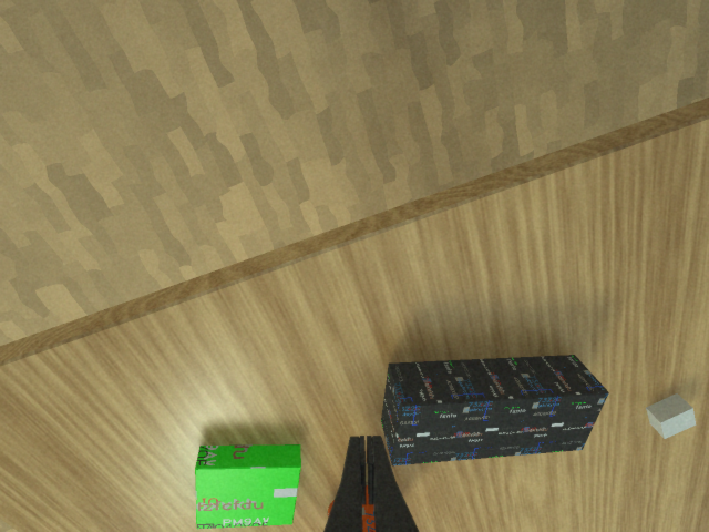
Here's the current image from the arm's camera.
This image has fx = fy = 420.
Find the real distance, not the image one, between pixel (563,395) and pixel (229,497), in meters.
0.28
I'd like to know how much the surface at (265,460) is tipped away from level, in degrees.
90
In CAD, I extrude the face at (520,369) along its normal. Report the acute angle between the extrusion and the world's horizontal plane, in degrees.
0
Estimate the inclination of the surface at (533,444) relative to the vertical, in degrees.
90
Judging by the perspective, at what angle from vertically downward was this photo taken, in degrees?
30
